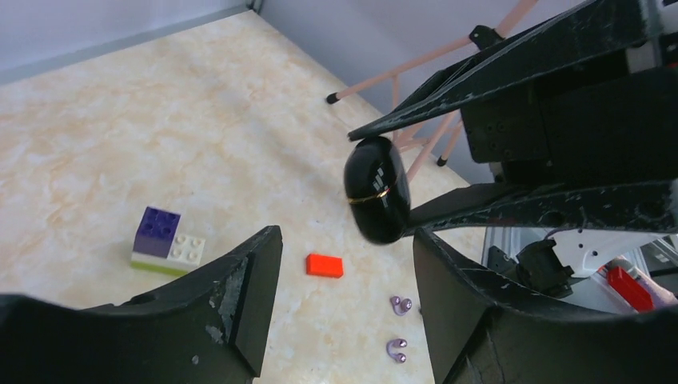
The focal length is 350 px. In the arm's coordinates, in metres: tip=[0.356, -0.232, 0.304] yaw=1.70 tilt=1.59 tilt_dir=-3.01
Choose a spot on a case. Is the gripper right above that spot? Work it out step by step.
Case: pixel (377, 191)
Going straight down, the gripper lands at: (217, 381)
Error right in the image ≈ 0.004 m
Error up in the image ≈ 0.010 m
Image right, in the arm's axes = (cos(yaw), sin(yaw)) = (cos(1.70), sin(1.70)) = (-0.129, 0.992)
Image up, in the arm's axes = (-sin(yaw), cos(yaw)) = (-0.992, -0.129)
Move = error right × image right + error up × image up = 0.004 × (-0.129, 0.992) + 0.010 × (-0.992, -0.129) = (-0.010, 0.003) m
Goal = tip + move = (0.356, -0.232) + (-0.010, 0.003) = (0.346, -0.229) m
Length of the move = √((-0.010)² + 0.003²) = 0.010 m
Lined up (within 0.02 m)? 0.010 < 0.02, so yes
